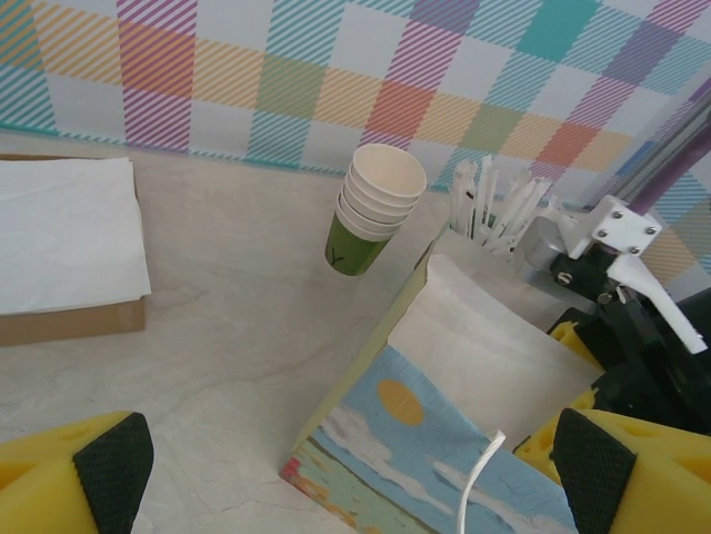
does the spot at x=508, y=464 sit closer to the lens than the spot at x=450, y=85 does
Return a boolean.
True

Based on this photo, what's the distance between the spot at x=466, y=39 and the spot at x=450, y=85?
Approximately 0.069 m

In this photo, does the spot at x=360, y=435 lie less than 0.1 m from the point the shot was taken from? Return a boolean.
False

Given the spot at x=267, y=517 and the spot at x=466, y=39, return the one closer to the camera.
The spot at x=267, y=517

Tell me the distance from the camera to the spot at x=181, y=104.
Approximately 0.613 m

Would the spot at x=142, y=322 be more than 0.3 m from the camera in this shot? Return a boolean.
True

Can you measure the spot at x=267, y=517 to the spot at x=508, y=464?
Approximately 0.271 m

